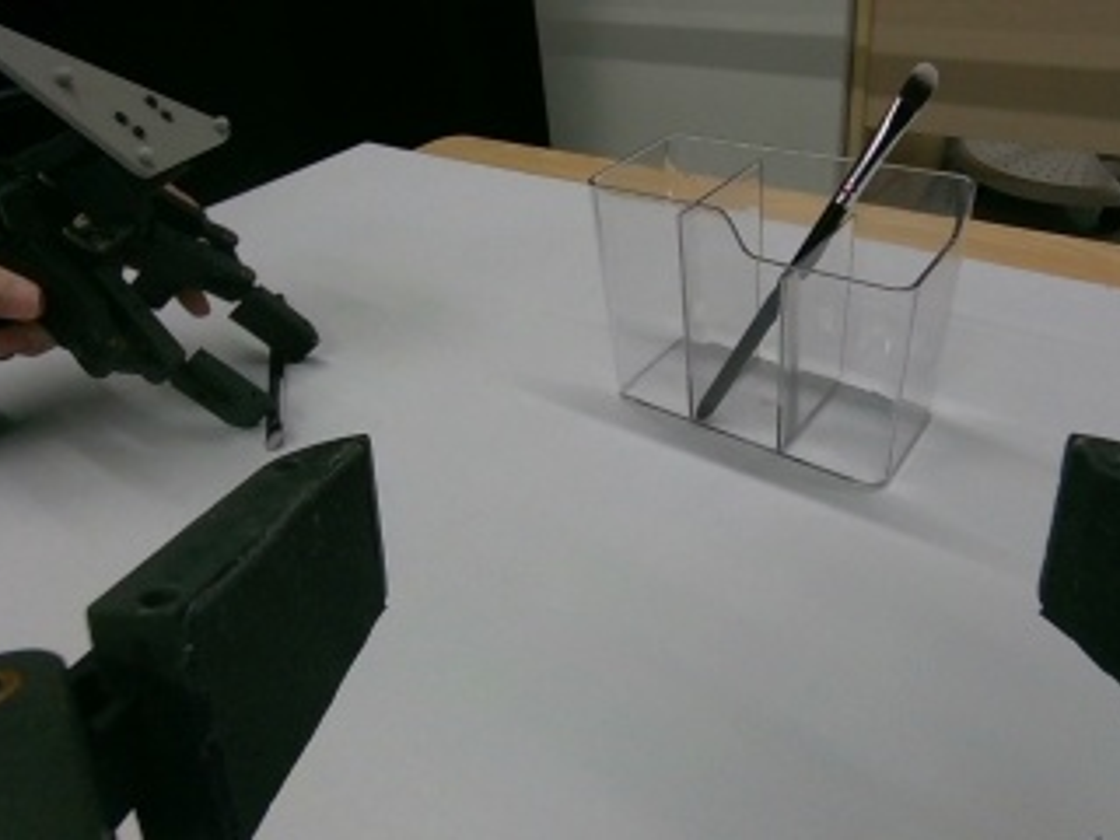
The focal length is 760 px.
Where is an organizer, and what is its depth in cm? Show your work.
Pixel: (708, 271)
Edges: (732, 435), (789, 150)
Apparent size = sqrt((789 - 732)**2 + (435 - 150)**2) = 291 px
Real size ~ 11.4 cm
Depth = focal length * real size / apparent size = 760 * 11.4 / 291 = 29.8 cm
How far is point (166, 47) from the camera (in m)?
1.182
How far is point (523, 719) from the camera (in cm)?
22.4
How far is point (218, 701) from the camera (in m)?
0.063
